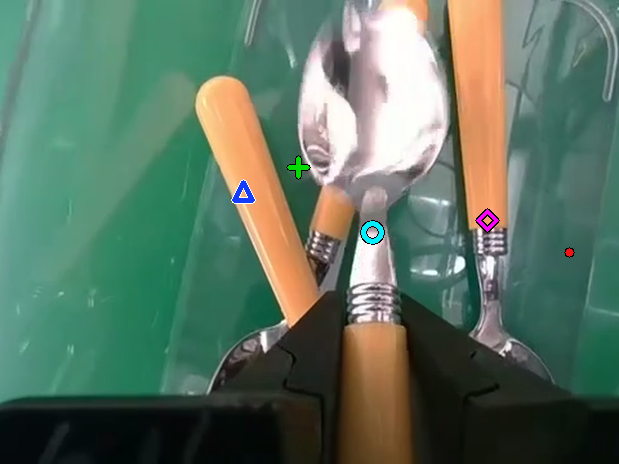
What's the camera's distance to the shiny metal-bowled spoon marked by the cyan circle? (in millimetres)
97
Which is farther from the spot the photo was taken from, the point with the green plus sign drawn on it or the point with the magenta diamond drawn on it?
point with the green plus sign drawn on it
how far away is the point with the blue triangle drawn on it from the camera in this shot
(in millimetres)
140
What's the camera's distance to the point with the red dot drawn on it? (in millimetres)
148
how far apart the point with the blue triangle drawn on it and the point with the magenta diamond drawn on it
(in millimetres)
84
